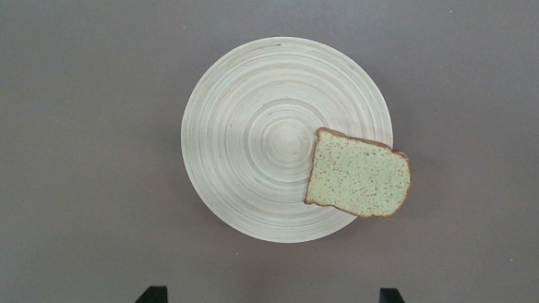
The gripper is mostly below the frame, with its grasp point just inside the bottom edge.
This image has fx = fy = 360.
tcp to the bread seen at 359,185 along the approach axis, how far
348 millimetres.
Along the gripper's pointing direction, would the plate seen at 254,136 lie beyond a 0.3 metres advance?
Yep.
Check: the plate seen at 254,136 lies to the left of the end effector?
Yep.
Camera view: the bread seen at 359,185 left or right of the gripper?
Right.
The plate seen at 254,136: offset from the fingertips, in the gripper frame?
Left: 56 millimetres, up: 63 millimetres and forward: 379 millimetres.
